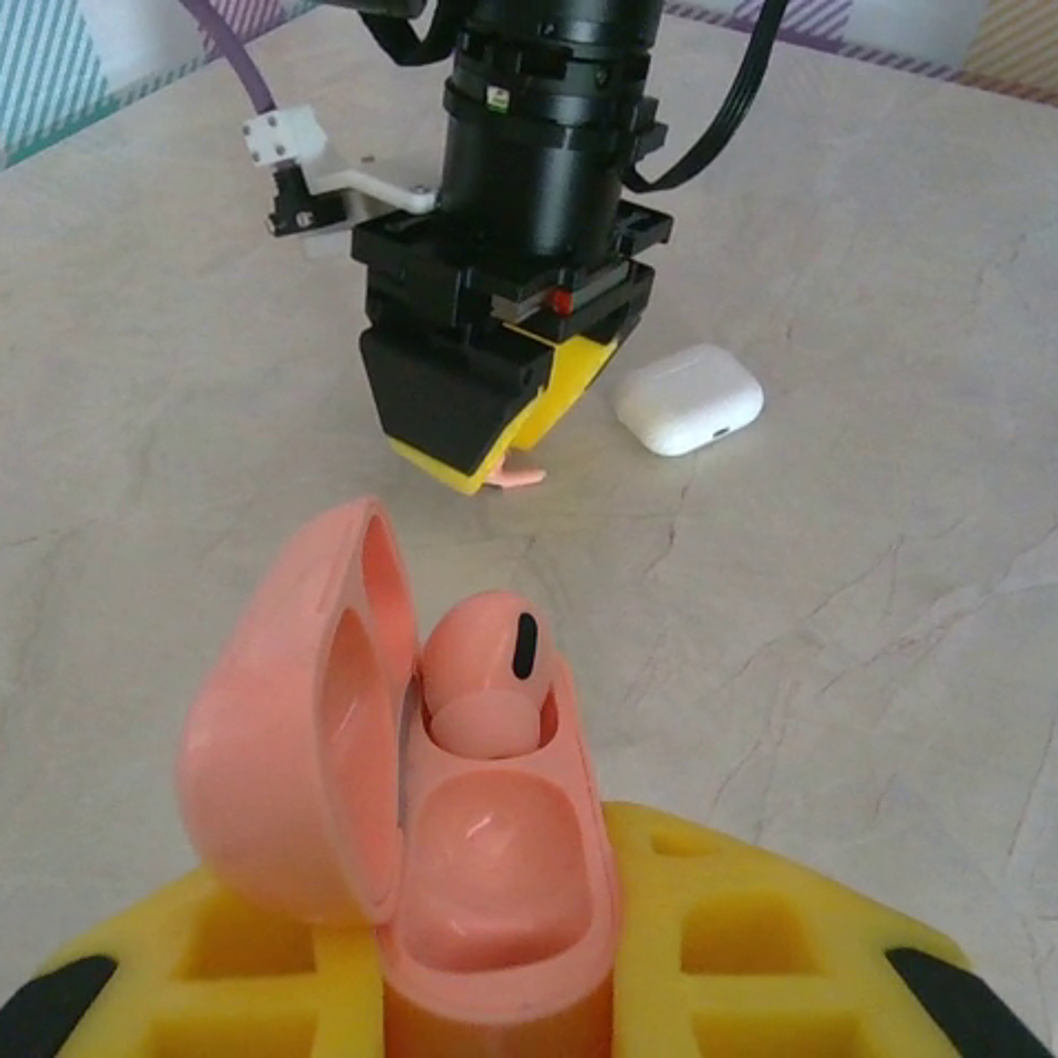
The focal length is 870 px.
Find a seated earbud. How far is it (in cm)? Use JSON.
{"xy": [490, 658], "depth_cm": 9.5}
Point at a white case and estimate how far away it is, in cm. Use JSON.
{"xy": [682, 403], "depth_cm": 35.7}
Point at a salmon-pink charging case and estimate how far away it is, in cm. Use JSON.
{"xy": [474, 864], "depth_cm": 7.6}
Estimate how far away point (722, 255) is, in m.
0.454
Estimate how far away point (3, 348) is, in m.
0.419
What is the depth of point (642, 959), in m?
0.061
